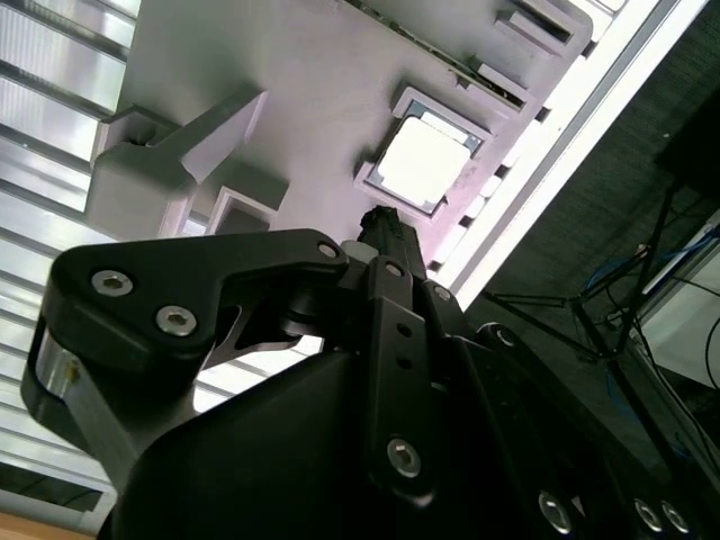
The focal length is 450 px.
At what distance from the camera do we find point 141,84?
0.26m

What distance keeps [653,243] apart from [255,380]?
1.07 m

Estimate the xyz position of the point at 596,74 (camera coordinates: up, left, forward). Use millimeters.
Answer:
(108, -135, 249)

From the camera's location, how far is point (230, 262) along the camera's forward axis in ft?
0.31

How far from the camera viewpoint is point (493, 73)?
223 millimetres

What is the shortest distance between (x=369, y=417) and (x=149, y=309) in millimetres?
41

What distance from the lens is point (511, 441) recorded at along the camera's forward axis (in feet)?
0.25

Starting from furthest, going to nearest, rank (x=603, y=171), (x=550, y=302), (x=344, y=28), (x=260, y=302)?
(x=550, y=302) → (x=603, y=171) → (x=344, y=28) → (x=260, y=302)

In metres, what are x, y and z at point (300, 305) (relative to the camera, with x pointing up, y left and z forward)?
(-0.010, 0.015, 0.113)

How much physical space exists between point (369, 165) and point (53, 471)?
0.47 metres

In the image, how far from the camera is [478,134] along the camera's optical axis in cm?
24.9

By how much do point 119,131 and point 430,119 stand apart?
17.2cm

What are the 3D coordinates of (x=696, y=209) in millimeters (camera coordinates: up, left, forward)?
(150, -893, 1162)

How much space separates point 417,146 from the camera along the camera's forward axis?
9.92 inches

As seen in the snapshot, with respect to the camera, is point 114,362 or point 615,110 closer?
point 114,362

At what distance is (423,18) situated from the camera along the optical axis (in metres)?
0.23

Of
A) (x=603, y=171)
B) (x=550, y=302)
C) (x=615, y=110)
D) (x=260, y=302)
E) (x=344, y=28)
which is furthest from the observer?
(x=550, y=302)

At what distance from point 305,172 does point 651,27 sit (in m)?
0.21

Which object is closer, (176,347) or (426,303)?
(176,347)

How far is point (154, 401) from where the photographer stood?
74mm

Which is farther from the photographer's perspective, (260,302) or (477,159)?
(477,159)

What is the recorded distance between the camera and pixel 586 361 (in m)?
1.44

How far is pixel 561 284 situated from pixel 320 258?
52.93 inches
